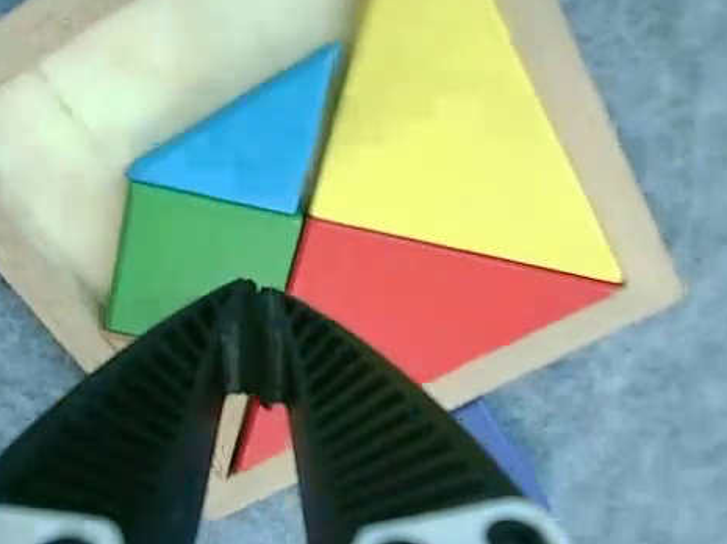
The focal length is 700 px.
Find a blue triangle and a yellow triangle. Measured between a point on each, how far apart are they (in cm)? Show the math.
Blue triangle: pixel (247, 155), depth ≈ 13.4 cm
Yellow triangle: pixel (446, 155), depth ≈ 13.5 cm
Offset in the image plane ≈ 3.8 cm
Depth offset = 13.5 − 13.4 = 0.1 cm
Straight-line distance = √(offset in the image plane² + depth offset²) = √(3.8² + 0.1²) = 3.8 cm
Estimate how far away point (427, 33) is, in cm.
12.5
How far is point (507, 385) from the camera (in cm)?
16.8
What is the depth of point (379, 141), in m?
0.133
